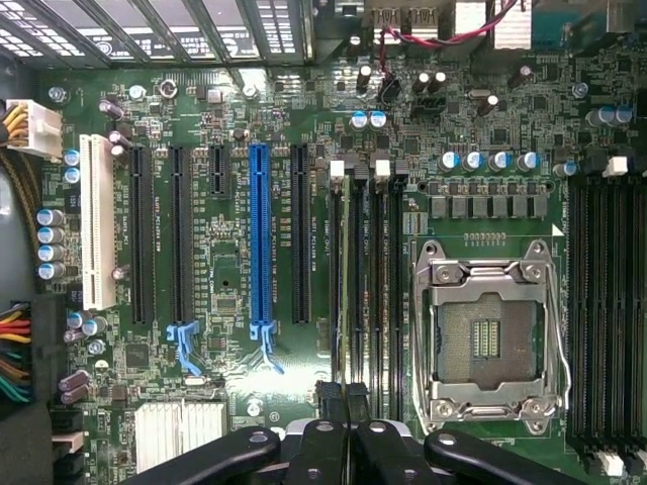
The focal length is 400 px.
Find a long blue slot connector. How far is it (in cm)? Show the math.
Pixel: (261, 327)
Edges: (253, 144), (266, 362)
Span in the image = √((266 − 253)² + (362 − 144)²) = 218 px
Actual span ≈ 10.8 cm
Depth = focal length × actual span ÷ span in the image = 400 × 10.8 ÷ 218 = 19.8 cm
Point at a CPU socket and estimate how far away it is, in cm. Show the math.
Pixel: (488, 359)
Edges: (491, 260), (491, 418)
Span in the image = 418 − 260 = 158 px
Actual span ≈ 8.2 cm
Depth = focal length × actual span ÷ span in the image = 400 × 8.2 ÷ 158 = 20.8 cm
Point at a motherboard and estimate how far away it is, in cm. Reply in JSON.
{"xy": [281, 204], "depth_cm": 20.7}
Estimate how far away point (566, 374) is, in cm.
20.1
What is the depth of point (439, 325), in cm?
20.5
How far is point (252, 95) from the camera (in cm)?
20.5
